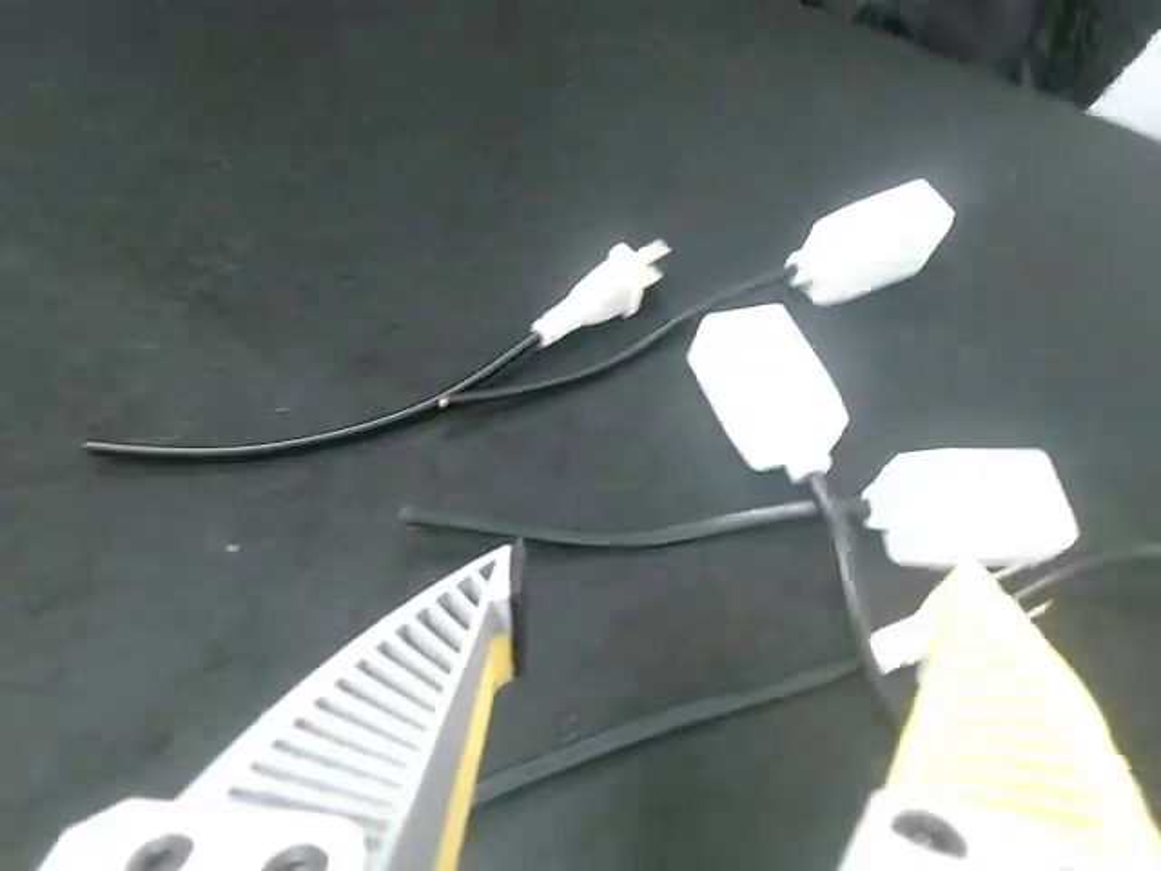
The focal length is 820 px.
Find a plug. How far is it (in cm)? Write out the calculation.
Position in the image: (608, 289)
Edges: (585, 275), (623, 316)
Size in the image = sqrt((623 - 585)^2 + (316 - 275)^2) = 56 px
Real size: about 1.7 cm
Distance from the camera = focal length * real size / size in the image = 820 * 1.7 / 56 = 24.9 cm
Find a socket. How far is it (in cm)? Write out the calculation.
Position in the image: (771, 385)
Edges: (724, 311), (816, 472)
Size in the image = sqrt((816 - 724)^2 + (472 - 311)^2) = 185 px
Real size: about 5.5 cm
Distance from the camera = focal length * real size / size in the image = 820 * 5.5 / 185 = 24.4 cm
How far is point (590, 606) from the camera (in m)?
0.207
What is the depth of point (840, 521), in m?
0.227
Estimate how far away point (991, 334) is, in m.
0.274
